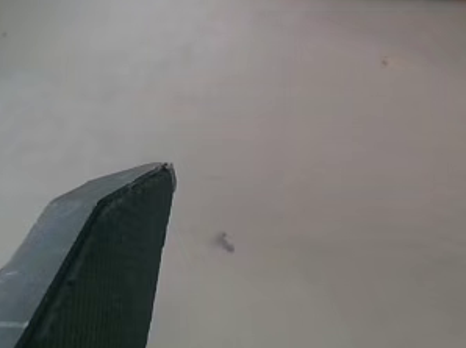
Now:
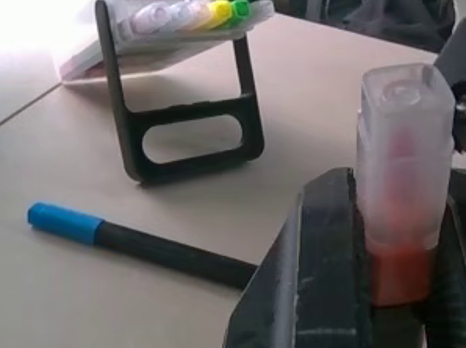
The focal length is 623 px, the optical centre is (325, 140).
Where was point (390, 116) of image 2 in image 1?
moved
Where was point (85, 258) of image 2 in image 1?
out of view
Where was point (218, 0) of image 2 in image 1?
out of view
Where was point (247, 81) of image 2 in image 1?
out of view
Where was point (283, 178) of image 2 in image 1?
out of view
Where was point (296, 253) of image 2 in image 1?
on the gripper
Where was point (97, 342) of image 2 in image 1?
out of view
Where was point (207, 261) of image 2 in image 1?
out of view
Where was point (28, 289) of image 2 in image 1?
out of view
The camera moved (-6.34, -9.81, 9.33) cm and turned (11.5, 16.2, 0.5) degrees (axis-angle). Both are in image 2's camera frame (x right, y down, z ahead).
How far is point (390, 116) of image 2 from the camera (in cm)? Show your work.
Same point in image 1: it moved, so can't triangulate
Depth by eye ~ 7.1 cm
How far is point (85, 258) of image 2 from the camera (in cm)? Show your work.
Same point in image 1: out of view, so can't triangulate
Depth by eye ~ 26.4 cm
